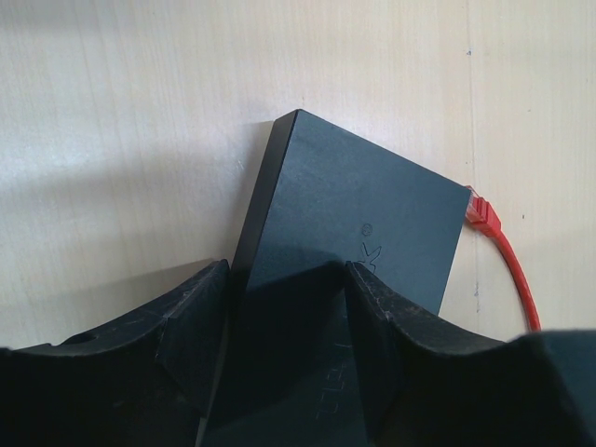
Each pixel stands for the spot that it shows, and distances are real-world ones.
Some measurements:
How far are the spot at column 217, row 69 and the spot at column 166, row 421 from each other? Answer: Approx. 125 millimeters.
In this picture, how far from the camera is the spot at column 217, row 69? Answer: Approx. 145 millimeters.
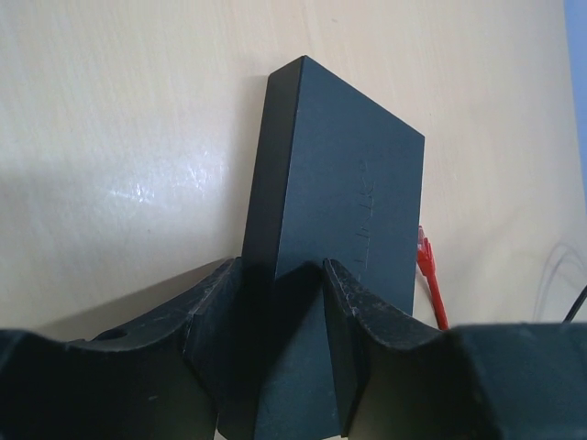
How far are the spot at column 355, row 348 and the spot at column 295, row 194 from each other? Answer: Approx. 85 millimeters.
In this picture, how far from the camera is the spot at column 320, row 160? Answer: Approx. 151 millimeters.
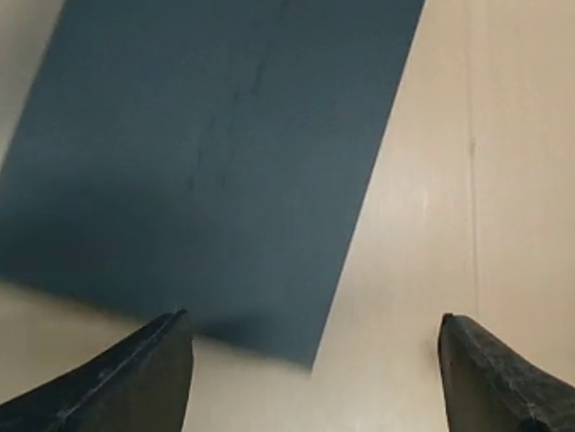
How far are the spot at column 414, row 196 and the spot at column 361, row 223 from each other? Answer: Approx. 24 millimeters.
In this picture, how far from the camera is the spot at column 444, row 142? Answer: Approx. 248 millimeters.
